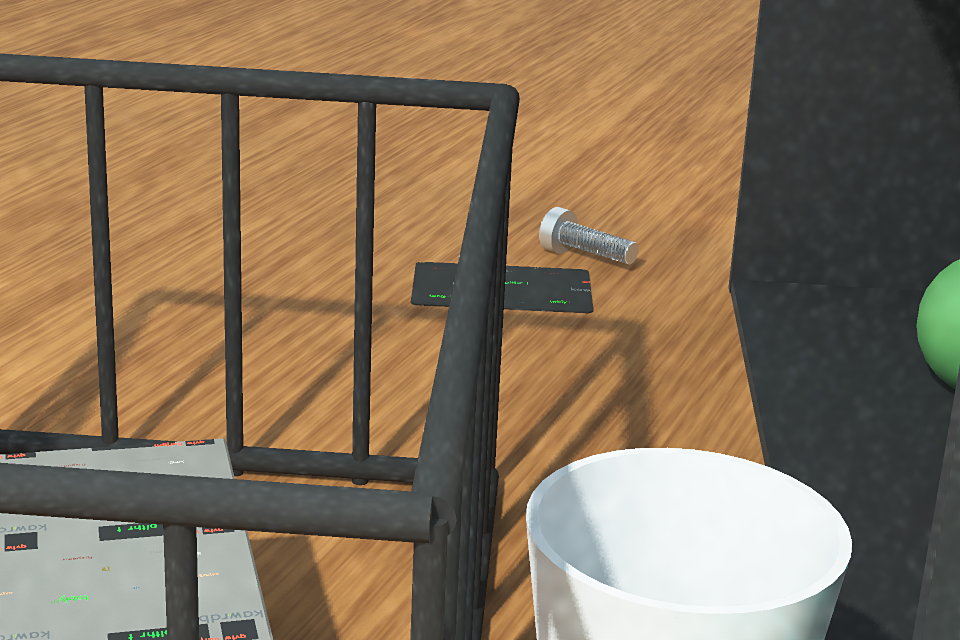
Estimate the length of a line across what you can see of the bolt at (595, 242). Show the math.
Actual span ≈ 5.2 cm
Opposite edges: (541, 224), (636, 256)
Apparent span = √((636 - 541)² + (256 - 224)²) = 100 px
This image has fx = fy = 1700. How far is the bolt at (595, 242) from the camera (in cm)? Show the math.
Distance from the camera = focal length · actual span / apparent span = 1700 · 5.2 / 100 = 88.4 cm
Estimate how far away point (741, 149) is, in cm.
104.2
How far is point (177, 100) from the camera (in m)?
1.085
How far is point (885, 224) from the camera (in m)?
0.808
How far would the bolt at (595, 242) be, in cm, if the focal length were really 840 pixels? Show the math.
Distance from the camera = focal length · actual span / apparent span = 840 · 5.2 / 100 = 43.7 cm
